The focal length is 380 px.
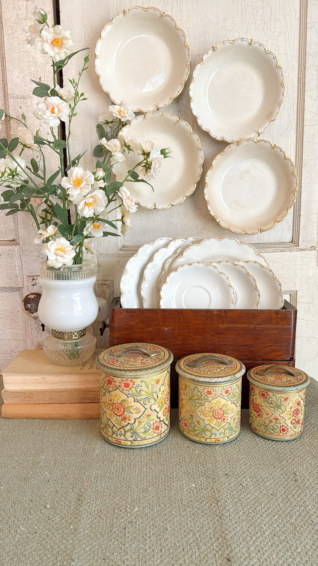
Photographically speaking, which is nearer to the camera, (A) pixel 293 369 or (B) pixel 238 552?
(B) pixel 238 552

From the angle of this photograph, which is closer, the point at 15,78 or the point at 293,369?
the point at 293,369

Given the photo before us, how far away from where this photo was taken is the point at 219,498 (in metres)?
0.70

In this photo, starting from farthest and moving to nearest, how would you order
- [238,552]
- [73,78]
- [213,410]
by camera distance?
[73,78] → [213,410] → [238,552]

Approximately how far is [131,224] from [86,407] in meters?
0.56

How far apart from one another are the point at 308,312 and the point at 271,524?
73cm

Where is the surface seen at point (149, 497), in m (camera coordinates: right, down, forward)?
(-0.02, 0.39, 0.70)

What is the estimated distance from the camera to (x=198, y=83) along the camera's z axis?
1.12 metres

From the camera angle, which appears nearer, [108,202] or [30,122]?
[108,202]

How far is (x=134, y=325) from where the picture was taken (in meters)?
0.98

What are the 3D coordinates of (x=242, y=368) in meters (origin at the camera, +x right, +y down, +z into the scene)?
(0.19, 0.19, 0.87)

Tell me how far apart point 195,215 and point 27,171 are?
528 mm

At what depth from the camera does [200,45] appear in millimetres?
1125

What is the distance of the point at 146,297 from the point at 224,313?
228 mm

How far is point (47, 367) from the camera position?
3.38 ft

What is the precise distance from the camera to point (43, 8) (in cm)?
110

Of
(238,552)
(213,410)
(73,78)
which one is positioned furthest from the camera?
(73,78)

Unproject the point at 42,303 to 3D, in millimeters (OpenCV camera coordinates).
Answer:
(-307, 55, 1012)

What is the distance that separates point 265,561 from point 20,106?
4.06 feet

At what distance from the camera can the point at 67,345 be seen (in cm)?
103

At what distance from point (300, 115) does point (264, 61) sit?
0.19m

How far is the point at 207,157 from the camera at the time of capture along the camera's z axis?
46.3 inches

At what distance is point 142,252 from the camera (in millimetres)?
1104
